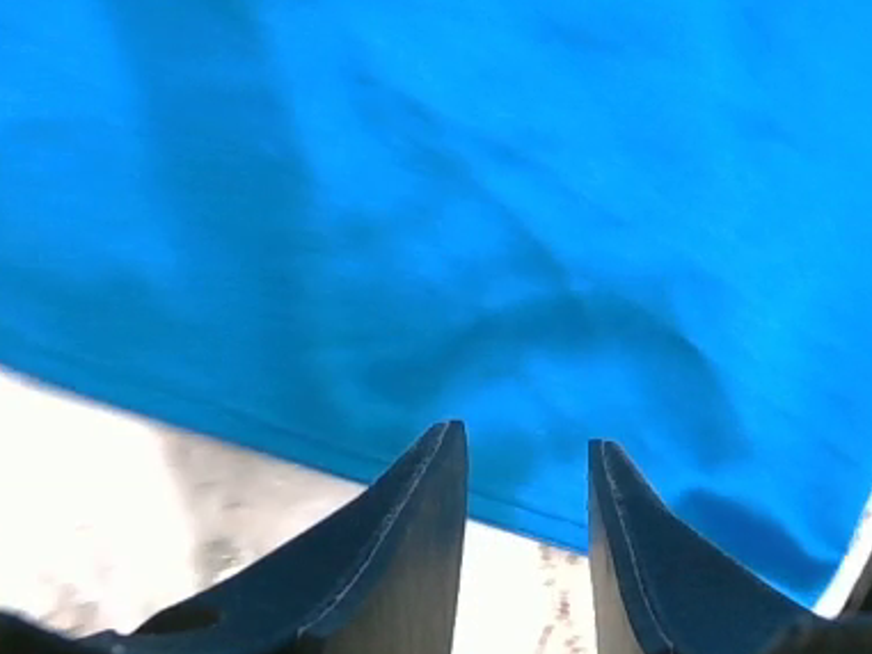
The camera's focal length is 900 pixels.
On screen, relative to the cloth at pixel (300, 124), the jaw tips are lower.
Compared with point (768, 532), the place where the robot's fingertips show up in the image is higher.
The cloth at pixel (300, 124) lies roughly 6.9 centimeters from the fingertips.
